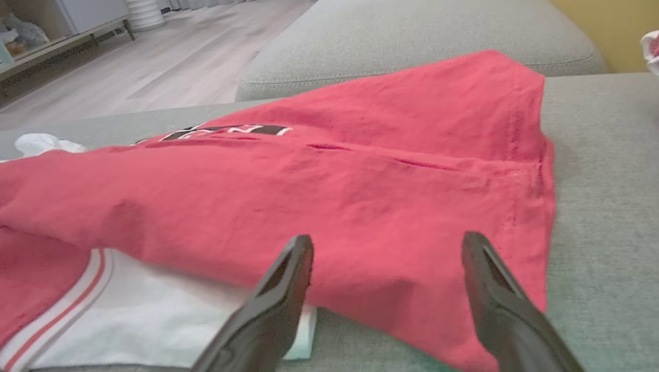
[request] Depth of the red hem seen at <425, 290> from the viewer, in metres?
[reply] Its depth is about 0.120 m.
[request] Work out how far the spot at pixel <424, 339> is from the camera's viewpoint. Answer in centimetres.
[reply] It's roughly 11.7 cm from the lens.
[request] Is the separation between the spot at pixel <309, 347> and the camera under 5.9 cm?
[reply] No.
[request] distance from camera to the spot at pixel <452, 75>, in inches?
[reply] 8.8 in from the camera.
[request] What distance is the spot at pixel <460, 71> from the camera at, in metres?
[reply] 0.224 m or so.
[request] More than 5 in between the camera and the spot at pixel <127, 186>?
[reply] Yes.
